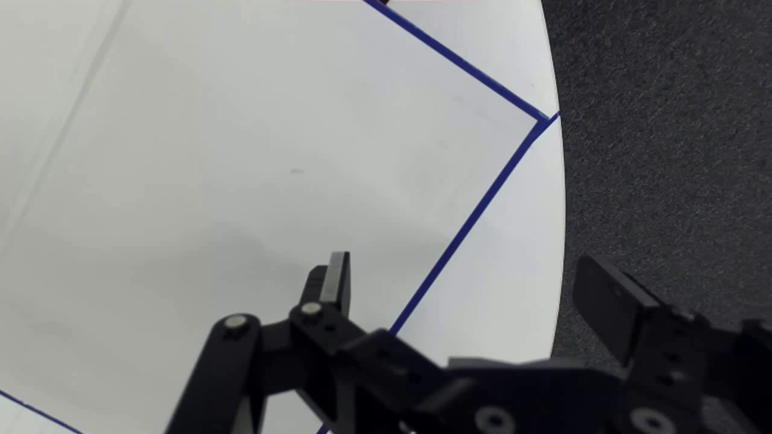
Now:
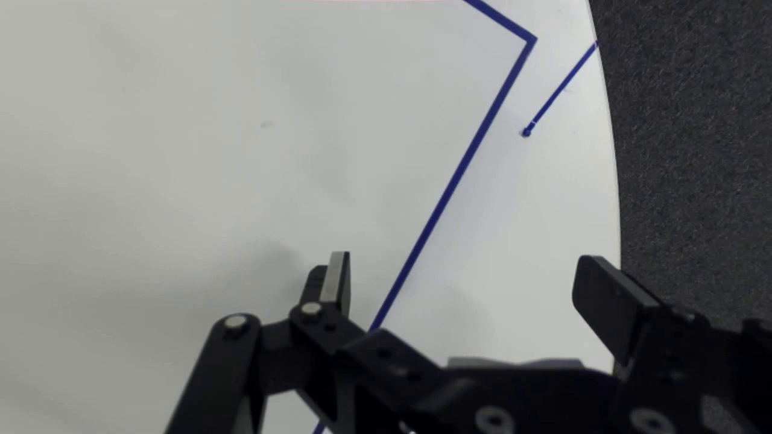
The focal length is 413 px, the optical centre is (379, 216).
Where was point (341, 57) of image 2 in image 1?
[358, 108]
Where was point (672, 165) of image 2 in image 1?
[640, 183]
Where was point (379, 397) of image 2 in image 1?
on the gripper
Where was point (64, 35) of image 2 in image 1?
[143, 74]
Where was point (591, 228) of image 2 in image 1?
[541, 254]
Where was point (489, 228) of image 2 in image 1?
[460, 249]
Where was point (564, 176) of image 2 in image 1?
[523, 213]
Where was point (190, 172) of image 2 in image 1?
[229, 187]
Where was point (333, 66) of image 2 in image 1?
[351, 114]
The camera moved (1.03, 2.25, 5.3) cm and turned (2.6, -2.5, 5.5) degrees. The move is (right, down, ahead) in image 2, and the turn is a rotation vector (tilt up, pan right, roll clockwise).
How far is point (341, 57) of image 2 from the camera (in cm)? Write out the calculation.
Same point in image 1: (358, 108)
Lens distortion: small
Corrected for the turn = (358, 108) rotated by (-2.6, 2.5, -5.5) degrees = (367, 130)
Disparity in y = 130 - 57 = 73 px
Pixels from centre = 130 - 216 = -86 px
Depth = (focal length · move down - pixels from centre · move ahead) / disparity = (413 · 2.25 - (-86) · 5.3) / 73 = (929.25 - (-455.8)) / 73 = 1385.05 / 73 = 19.0 cm
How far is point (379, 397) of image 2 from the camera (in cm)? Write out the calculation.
Same point in image 1: it moves with the camera, so can't triangulate
Estimated depth ≈ 8.3 cm
